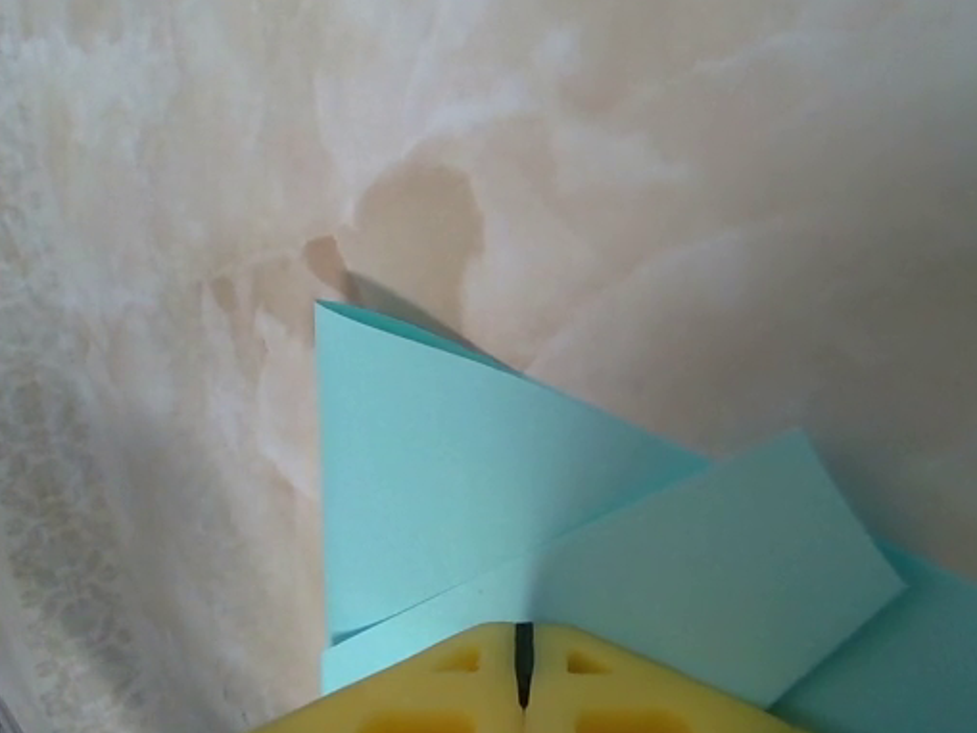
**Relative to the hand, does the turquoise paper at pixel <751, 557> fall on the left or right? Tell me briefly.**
It's right for the turquoise paper at pixel <751, 557>.

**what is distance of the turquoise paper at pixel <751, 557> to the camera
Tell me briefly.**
Close to 0.070 meters.

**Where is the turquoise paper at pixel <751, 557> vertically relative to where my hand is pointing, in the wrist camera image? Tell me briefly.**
The turquoise paper at pixel <751, 557> is 0.027 meters up.

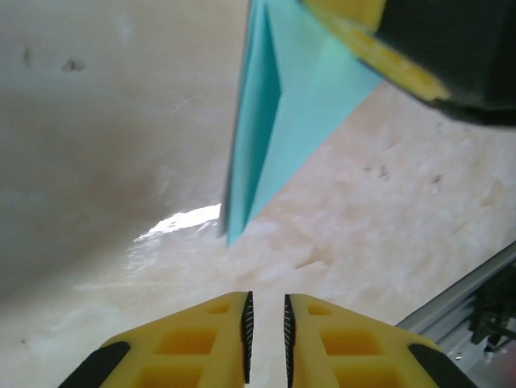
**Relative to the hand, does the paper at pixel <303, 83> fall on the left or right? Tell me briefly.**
It's right for the paper at pixel <303, 83>.

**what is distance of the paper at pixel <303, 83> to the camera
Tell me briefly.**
Close to 0.135 meters.

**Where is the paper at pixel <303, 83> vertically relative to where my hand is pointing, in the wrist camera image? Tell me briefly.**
The paper at pixel <303, 83> is 0.050 meters up.

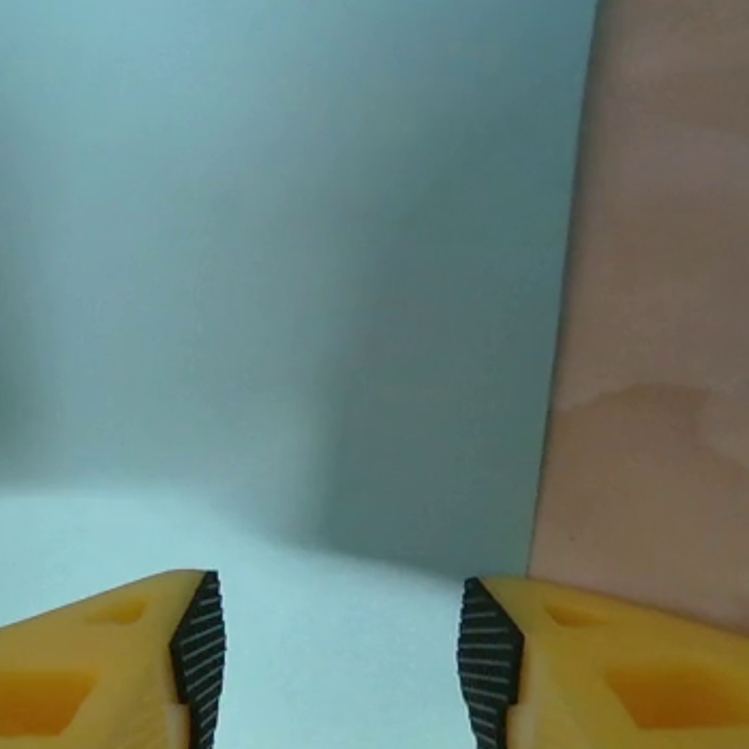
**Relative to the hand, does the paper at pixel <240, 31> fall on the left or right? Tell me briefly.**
It's left for the paper at pixel <240, 31>.

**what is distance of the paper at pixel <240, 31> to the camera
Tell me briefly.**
Close to 0.087 meters.

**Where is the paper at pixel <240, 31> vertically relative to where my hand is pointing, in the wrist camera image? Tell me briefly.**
The paper at pixel <240, 31> is 0.059 meters up.

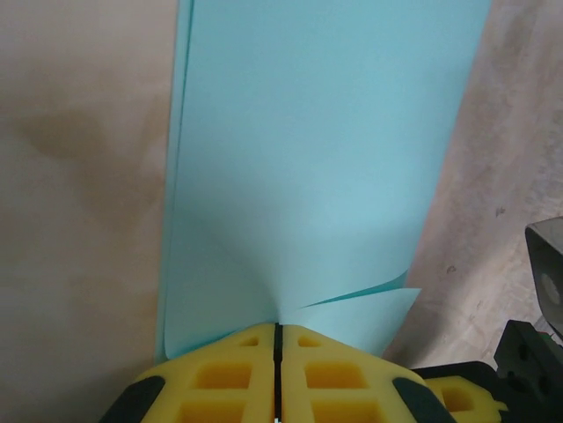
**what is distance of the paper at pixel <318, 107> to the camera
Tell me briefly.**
Close to 0.081 meters.

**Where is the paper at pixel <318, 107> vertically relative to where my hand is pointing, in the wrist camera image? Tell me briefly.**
The paper at pixel <318, 107> is 0.059 meters up.

